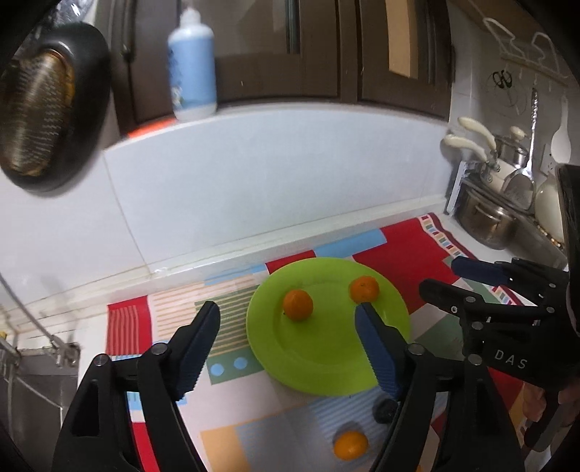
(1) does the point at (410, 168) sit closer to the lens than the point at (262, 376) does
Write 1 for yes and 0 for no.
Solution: 0
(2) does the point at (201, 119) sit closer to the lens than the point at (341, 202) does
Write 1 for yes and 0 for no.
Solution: 1
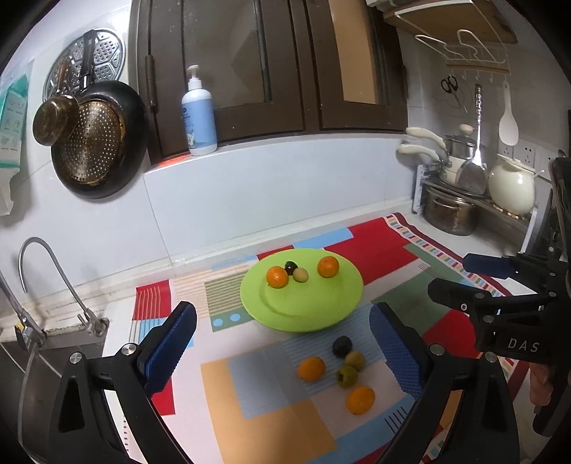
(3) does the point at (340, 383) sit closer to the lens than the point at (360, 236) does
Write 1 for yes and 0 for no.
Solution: 1
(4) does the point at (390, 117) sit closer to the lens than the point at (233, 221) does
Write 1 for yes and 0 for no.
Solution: 0
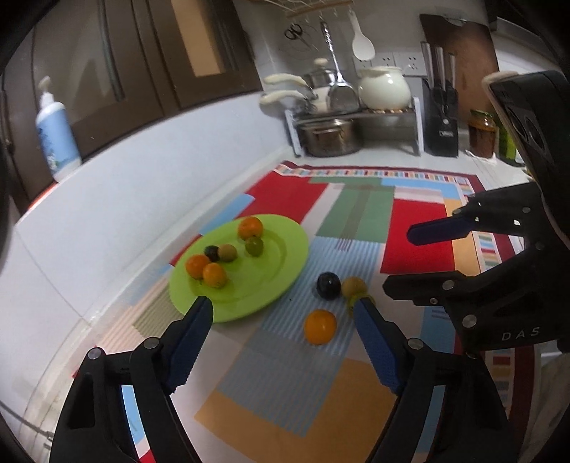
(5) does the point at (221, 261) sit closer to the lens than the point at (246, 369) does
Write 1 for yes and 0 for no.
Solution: 0
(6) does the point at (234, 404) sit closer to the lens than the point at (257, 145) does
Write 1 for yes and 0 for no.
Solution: 1
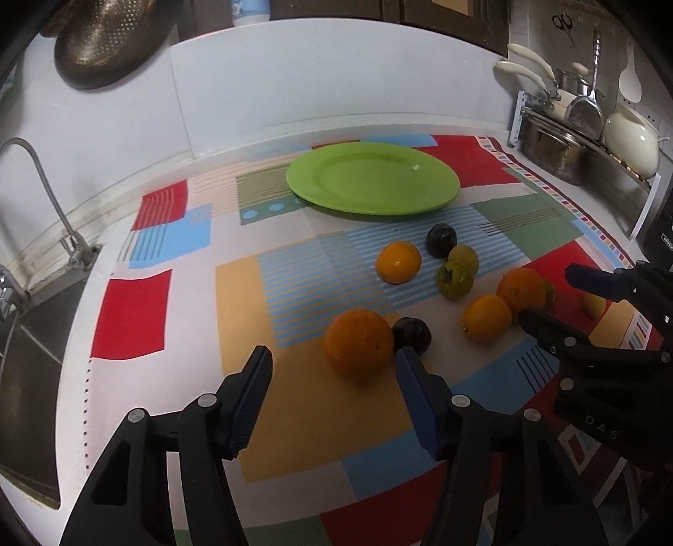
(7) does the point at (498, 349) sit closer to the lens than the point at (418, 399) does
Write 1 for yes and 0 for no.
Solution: 0
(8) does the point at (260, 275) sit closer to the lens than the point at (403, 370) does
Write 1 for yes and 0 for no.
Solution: 0
